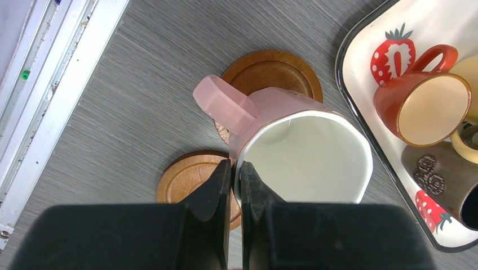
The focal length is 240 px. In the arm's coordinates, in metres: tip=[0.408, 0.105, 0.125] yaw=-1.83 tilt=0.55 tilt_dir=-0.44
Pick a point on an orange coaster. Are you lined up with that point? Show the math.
Orange coaster: pixel (268, 67)
Spot straight below the gripper: (224, 120)
Error right in the image ≈ 0.040 m
Error up in the image ≈ 0.052 m
Image right, in the arm's axes = (cos(yaw), sin(yaw)) = (cos(-1.83), sin(-1.83)) = (-0.256, -0.967)
Image up, in the arm's axes = (-sin(yaw), cos(yaw)) = (0.967, -0.256)
Move = error right × image right + error up × image up = 0.040 × (-0.256, -0.967) + 0.052 × (0.967, -0.256) = (0.040, -0.052) m
Goal = tip + move = (0.408, 0.105) + (0.040, -0.052) = (0.448, 0.053) m
Distance to move = √(0.040² + (-0.052)²) = 0.066 m
Lined up (within 0.02 m)? 0.066 ≥ 0.02, so no
